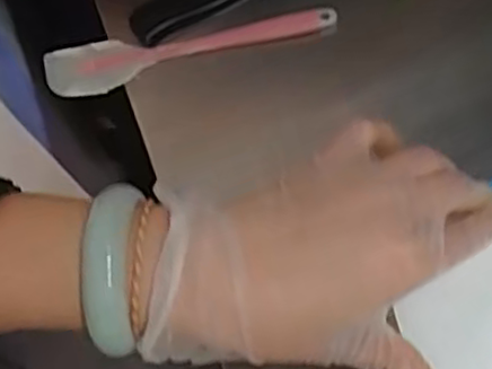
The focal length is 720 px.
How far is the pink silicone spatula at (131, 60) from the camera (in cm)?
52.4
